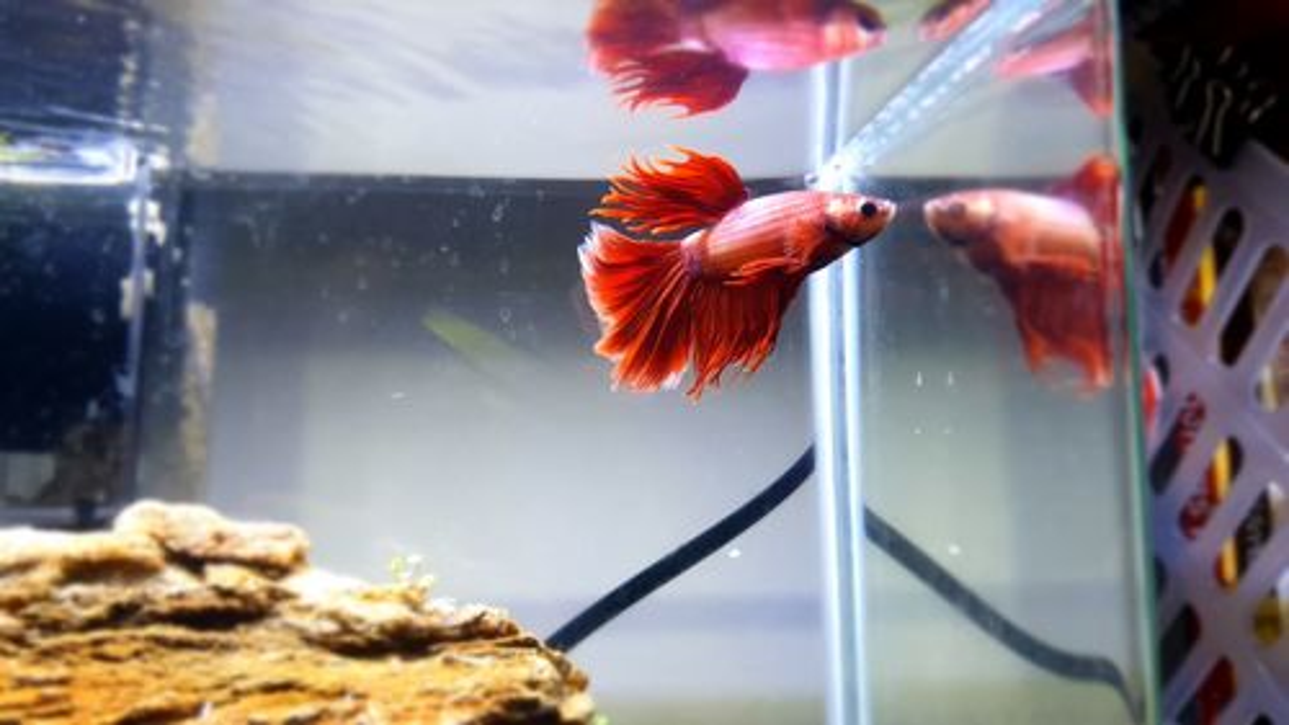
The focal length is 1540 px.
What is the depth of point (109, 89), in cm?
43.9
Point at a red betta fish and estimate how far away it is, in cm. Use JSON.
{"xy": [707, 267], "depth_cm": 29.2}
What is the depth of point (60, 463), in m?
0.358
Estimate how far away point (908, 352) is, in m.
0.372
